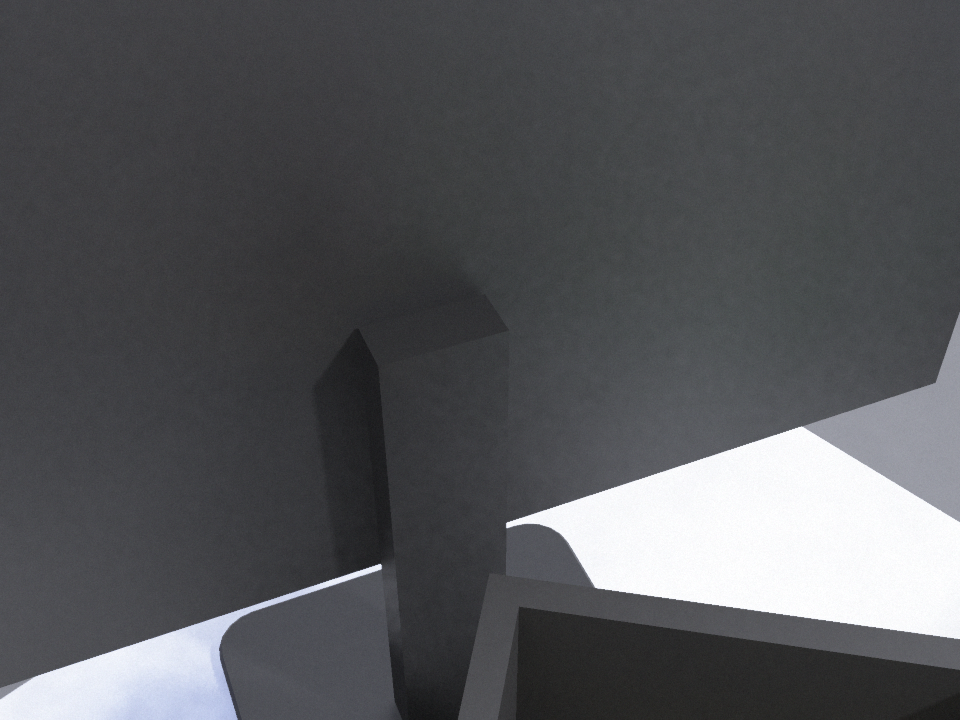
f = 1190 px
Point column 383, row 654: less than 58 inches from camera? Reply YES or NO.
YES

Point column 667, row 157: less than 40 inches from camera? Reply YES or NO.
YES

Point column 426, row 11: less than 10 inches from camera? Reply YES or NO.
NO

